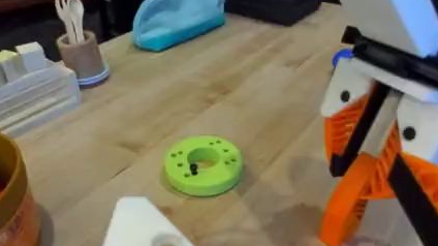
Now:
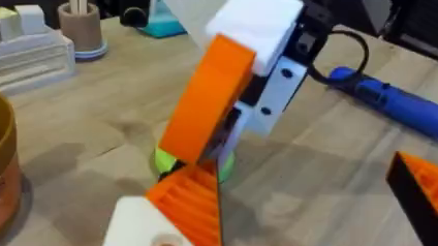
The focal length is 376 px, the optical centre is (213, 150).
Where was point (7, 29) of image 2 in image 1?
[11, 70]
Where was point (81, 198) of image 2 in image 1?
[98, 223]
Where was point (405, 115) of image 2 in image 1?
hidden
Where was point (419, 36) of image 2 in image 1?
hidden
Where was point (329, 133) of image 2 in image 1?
hidden
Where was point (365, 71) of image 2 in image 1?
hidden
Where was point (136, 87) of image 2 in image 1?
[141, 104]
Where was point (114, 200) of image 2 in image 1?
hidden
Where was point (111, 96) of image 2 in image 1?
[117, 117]
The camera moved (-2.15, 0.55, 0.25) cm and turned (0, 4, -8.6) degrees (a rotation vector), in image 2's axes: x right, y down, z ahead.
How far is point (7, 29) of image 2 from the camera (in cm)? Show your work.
Match in image 1: (11, 70)
Lens distortion: small
With the camera's turn undone = (11, 70) rotated by (0, -4, 8.6) degrees = (-9, 34)
Parallax in x = -9 - 7 = -16 px
Pixels from centre = -9 - 213 = -222 px
Depth = (focal length * move right - pixels from centre * move ahead) / parallax = (376 * (-2.15) - (-222) * 0.25) / (-16) = (-808.4 - (-55.5)) / (-16) = -752.9 / (-16) = 47.1 cm
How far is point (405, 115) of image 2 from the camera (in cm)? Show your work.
Match in image 1: hidden, so can't triangulate
Depth by eye ~ 56.0 cm
